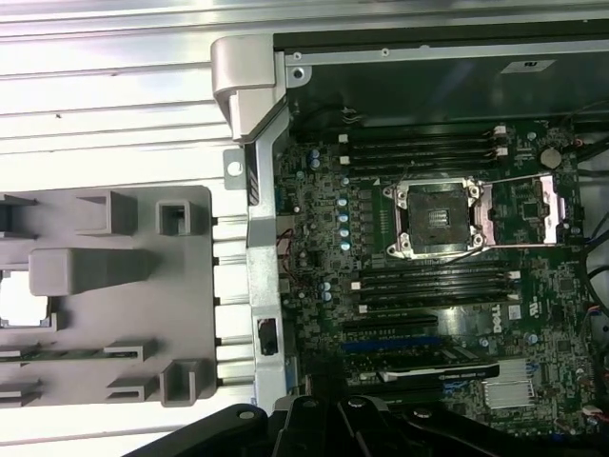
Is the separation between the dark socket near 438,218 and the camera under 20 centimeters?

nope

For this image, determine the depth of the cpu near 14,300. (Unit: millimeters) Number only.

348

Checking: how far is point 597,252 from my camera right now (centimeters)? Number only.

37.6

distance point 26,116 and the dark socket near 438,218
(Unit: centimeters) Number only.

42.2

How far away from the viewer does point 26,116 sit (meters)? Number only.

0.377

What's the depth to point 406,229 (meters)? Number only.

0.357

